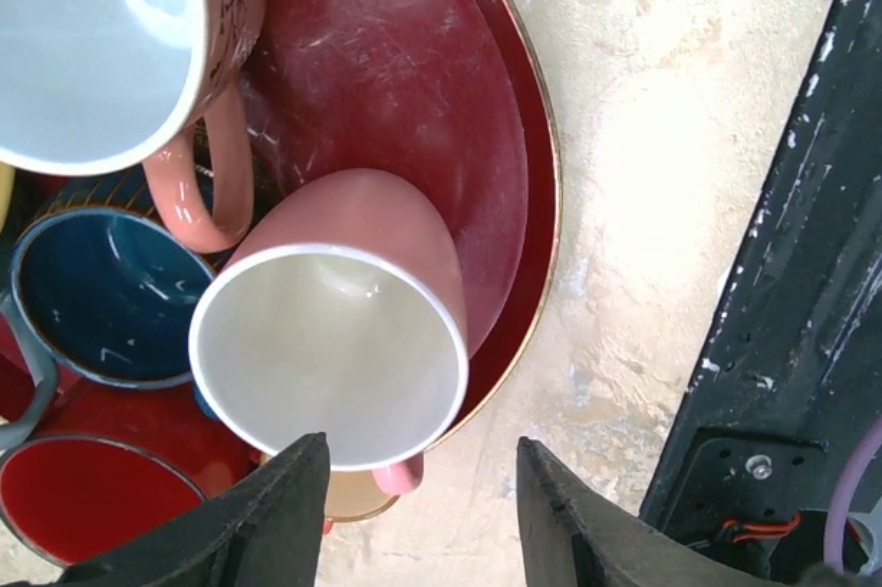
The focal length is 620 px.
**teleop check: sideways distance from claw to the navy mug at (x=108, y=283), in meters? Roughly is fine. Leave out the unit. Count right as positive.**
-0.13

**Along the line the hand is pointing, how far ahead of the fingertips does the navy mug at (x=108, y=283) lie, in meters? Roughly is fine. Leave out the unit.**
0.11

